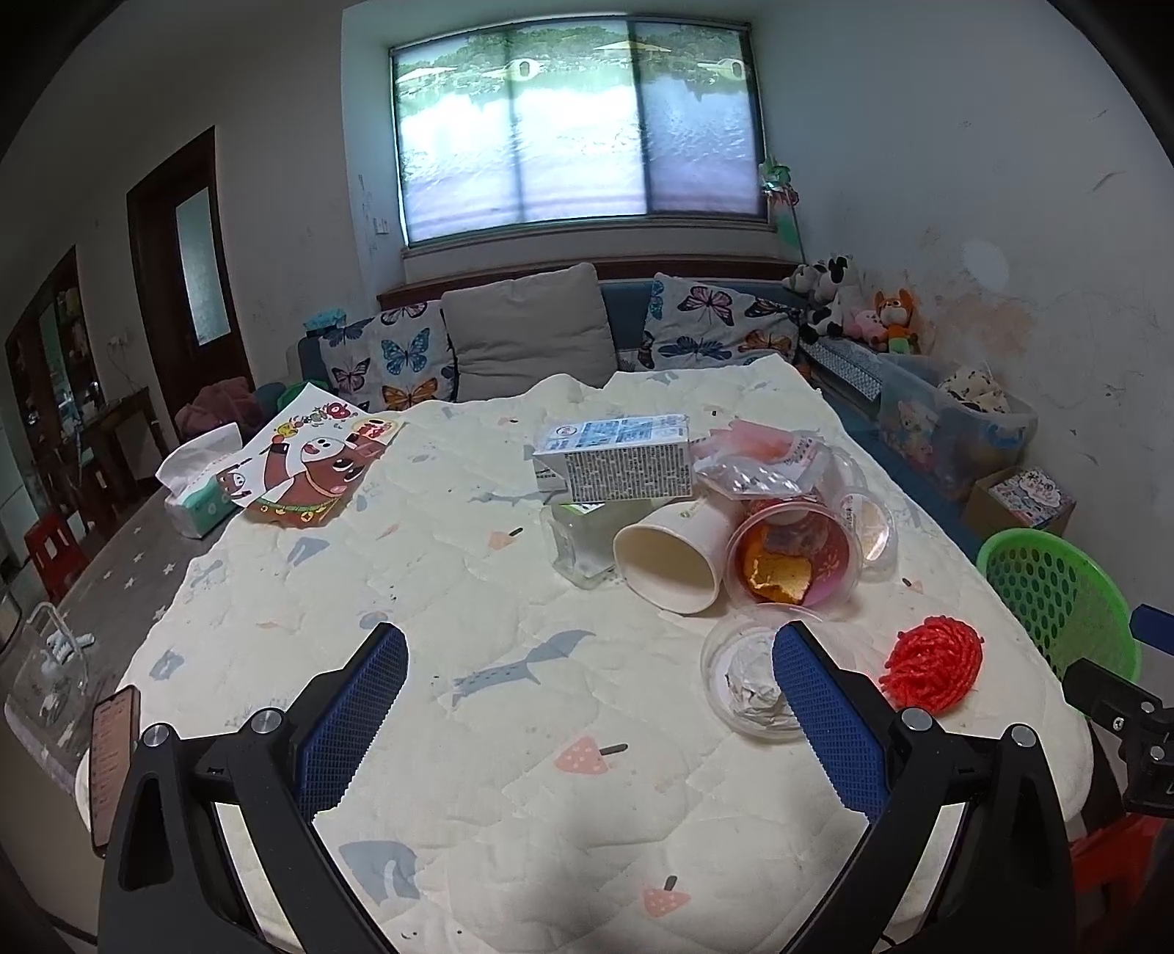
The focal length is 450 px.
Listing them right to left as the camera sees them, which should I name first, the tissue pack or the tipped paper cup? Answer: the tipped paper cup
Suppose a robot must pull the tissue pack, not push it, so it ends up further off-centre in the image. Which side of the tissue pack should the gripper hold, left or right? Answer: left
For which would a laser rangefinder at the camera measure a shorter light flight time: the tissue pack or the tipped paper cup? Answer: the tipped paper cup
